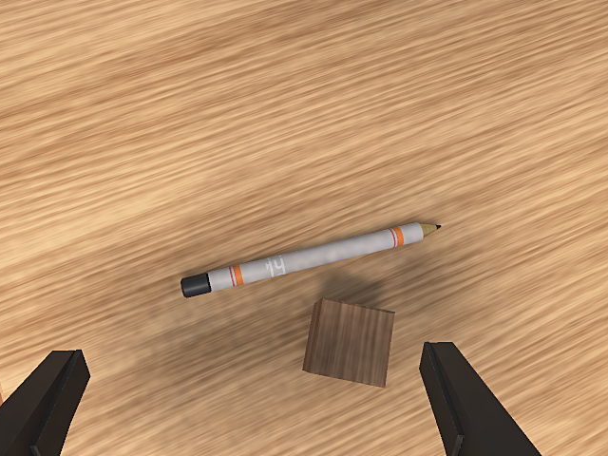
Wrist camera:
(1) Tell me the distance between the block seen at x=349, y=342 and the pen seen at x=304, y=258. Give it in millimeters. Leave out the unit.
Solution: 47
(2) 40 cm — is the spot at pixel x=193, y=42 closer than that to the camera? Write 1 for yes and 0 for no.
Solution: 1
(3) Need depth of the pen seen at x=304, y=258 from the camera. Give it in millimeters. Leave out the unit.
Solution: 220
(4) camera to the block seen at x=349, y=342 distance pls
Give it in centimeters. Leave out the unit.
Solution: 19.2
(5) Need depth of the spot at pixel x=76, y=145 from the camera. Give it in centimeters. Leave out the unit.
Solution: 23.2
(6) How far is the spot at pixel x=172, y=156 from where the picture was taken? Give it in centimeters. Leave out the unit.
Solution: 23.6
